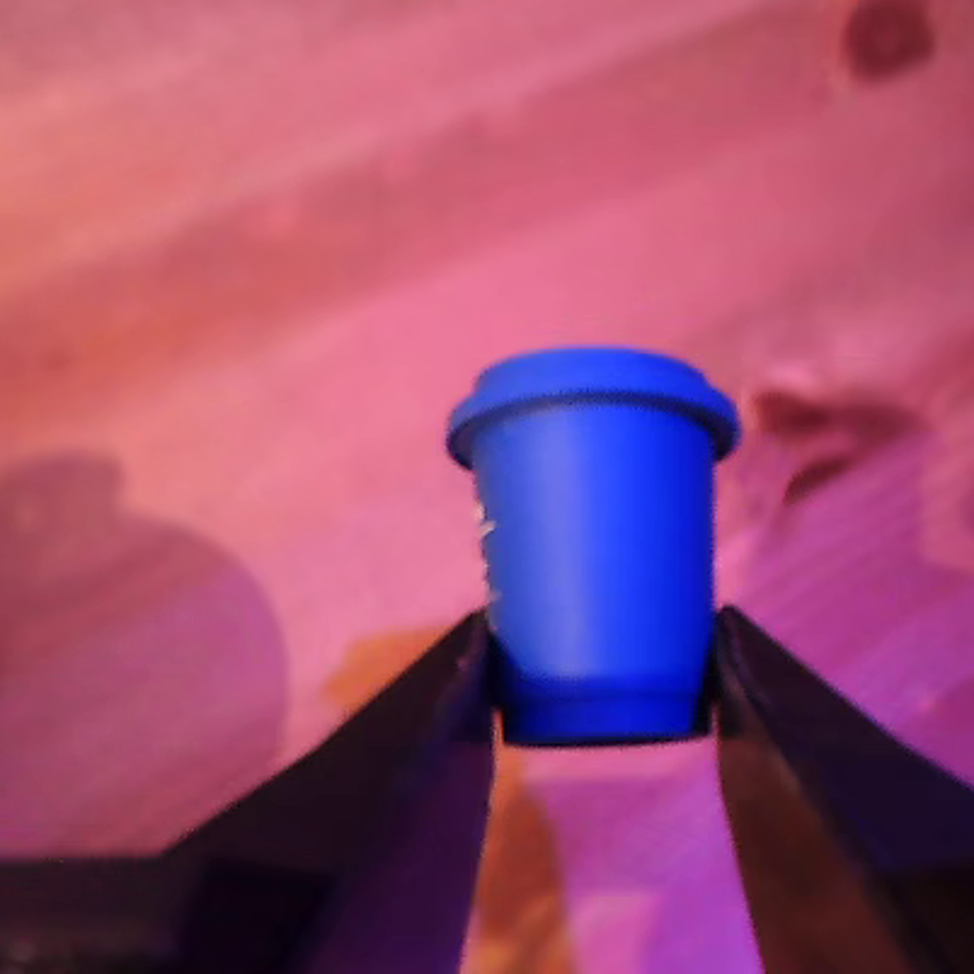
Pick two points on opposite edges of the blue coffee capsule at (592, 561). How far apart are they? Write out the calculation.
Physical span ~ 4.1 cm
Opposite edges: (592, 347), (592, 745)
Span in pixels = 745 - 347 = 398 px
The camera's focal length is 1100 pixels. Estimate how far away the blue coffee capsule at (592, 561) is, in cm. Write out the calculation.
Distance from the camera = focal length * physical span / span in pixels = 1100 * 4.1 / 398 = 11.3 cm
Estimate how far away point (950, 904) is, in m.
0.065
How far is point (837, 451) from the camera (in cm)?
23.6
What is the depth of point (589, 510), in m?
0.114
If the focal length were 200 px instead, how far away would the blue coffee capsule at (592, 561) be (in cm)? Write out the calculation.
Distance from the camera = focal length * physical span / span in pixels = 200 * 4.1 / 398 = 2.1 cm
